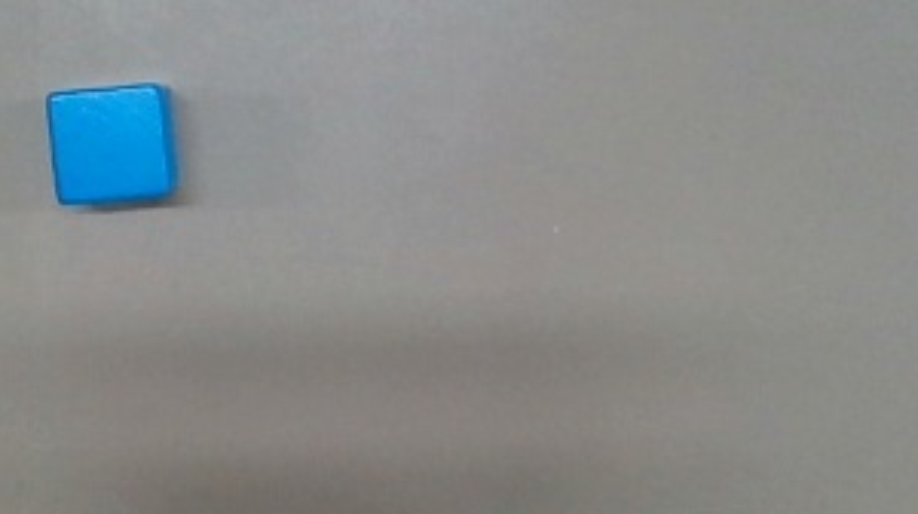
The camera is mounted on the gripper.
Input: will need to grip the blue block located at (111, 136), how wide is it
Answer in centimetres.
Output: approx. 5.2 centimetres
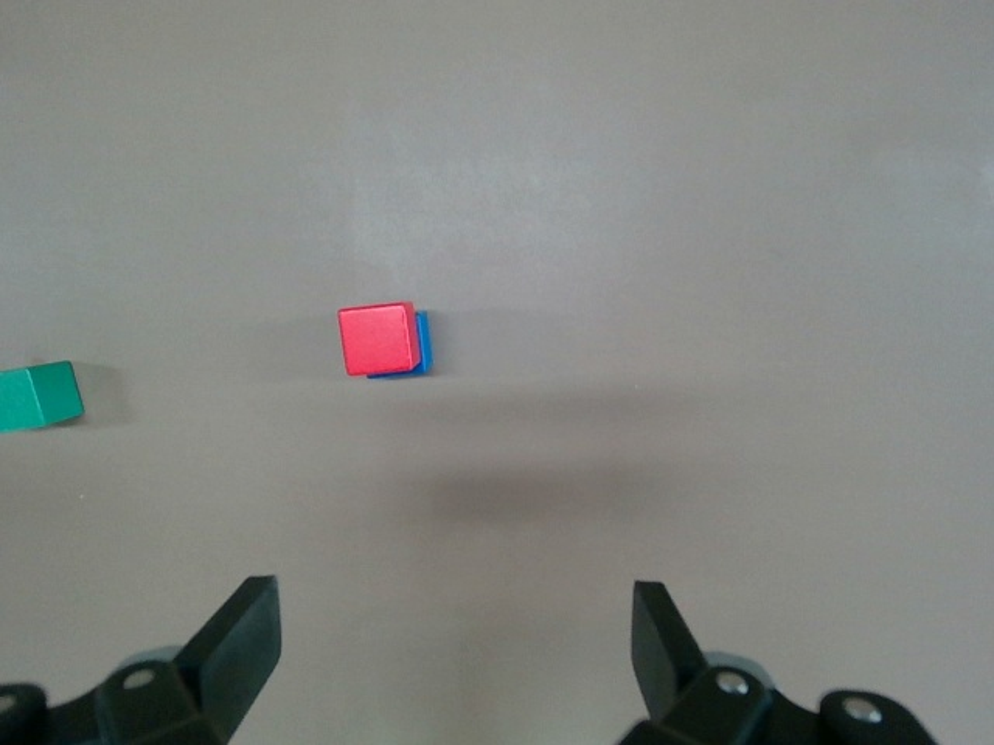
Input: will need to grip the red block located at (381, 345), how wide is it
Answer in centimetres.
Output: approx. 5.4 centimetres
